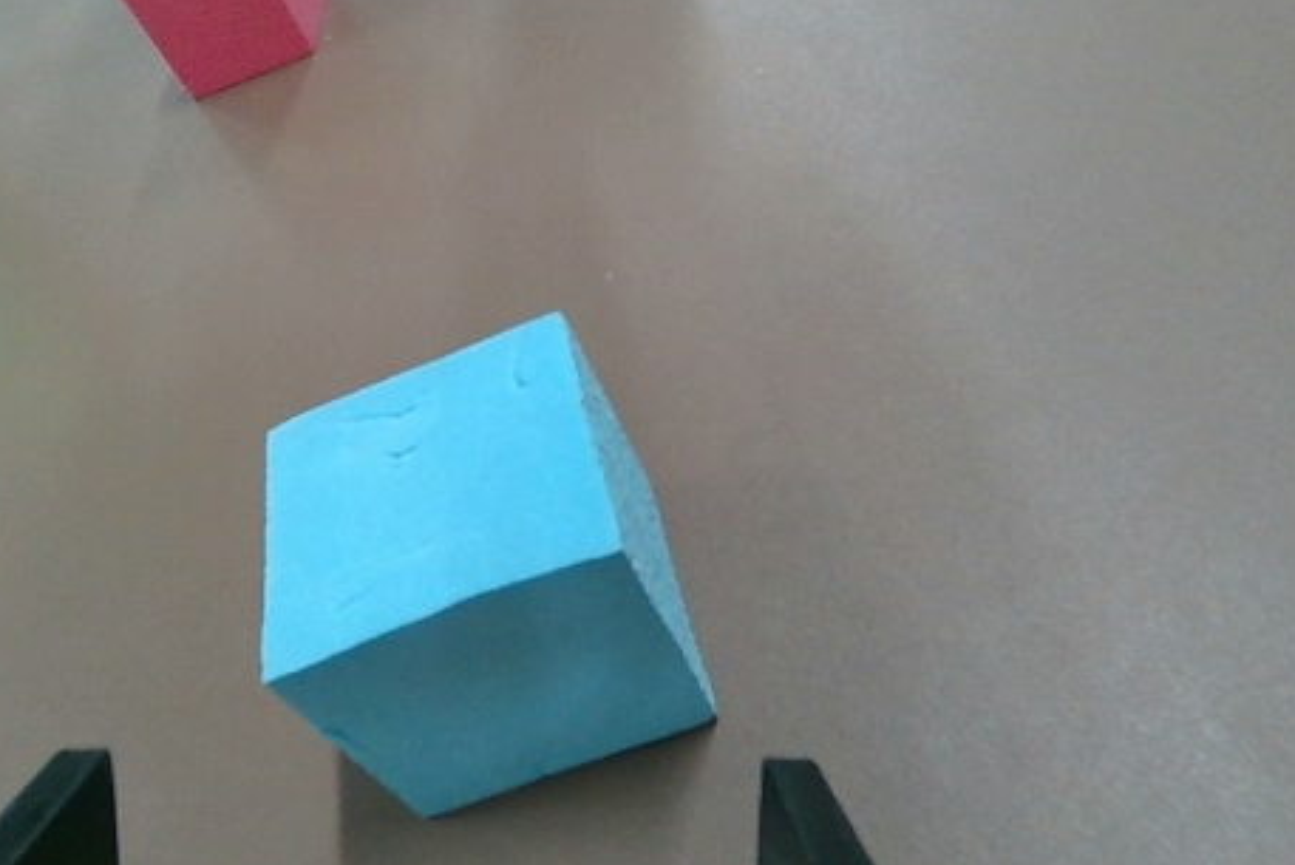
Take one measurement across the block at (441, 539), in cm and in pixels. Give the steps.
Physical span ≈ 8.0 cm
Edge pixels: (388, 382), (524, 785)
Span in pixels = √((524 − 388)² + (785 − 382)²) = 425 px
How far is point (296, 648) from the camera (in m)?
0.175
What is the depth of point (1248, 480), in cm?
19.7
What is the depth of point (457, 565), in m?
0.174
